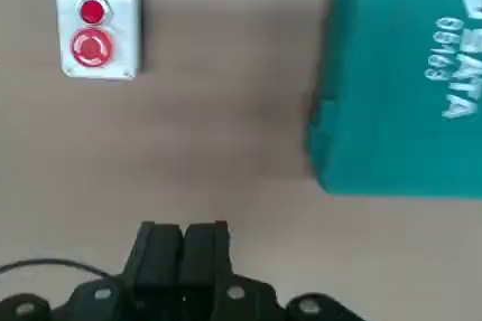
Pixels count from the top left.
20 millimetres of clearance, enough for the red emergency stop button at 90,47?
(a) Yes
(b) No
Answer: b
